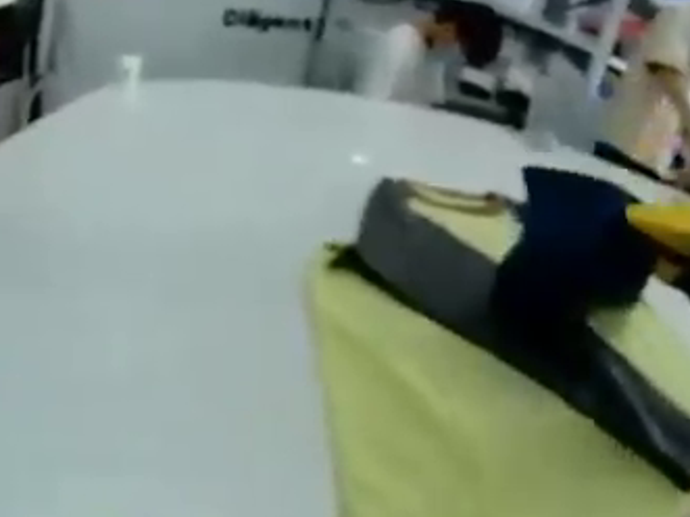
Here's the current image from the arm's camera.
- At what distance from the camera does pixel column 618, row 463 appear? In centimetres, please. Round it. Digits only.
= 21
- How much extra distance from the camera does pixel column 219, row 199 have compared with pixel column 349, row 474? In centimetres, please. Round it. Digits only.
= 24
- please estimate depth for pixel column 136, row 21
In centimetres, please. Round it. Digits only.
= 218
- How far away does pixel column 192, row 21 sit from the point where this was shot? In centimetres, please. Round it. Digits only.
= 232
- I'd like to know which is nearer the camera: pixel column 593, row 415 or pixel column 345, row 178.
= pixel column 593, row 415
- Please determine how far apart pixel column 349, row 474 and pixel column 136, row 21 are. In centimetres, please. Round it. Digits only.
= 283
